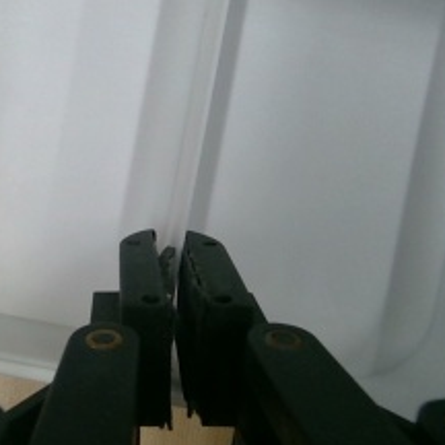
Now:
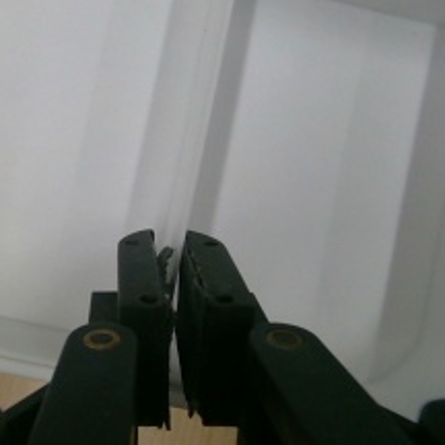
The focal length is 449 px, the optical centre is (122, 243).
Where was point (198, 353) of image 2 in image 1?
on the gripper
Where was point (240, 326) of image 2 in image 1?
on the gripper
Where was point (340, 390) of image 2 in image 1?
on the gripper
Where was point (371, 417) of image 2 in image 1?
on the gripper
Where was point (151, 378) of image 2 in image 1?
on the gripper
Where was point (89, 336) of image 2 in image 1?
on the gripper
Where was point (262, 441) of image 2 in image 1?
on the gripper
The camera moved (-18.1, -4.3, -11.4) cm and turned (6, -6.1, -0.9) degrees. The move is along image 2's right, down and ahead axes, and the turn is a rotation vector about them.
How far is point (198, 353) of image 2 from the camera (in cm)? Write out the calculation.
Match in image 1: it moves with the camera, so can't triangulate
Depth ≈ 8.2 cm
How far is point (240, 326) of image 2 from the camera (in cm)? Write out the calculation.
Match in image 1: it moves with the camera, so can't triangulate
Depth ≈ 7.8 cm
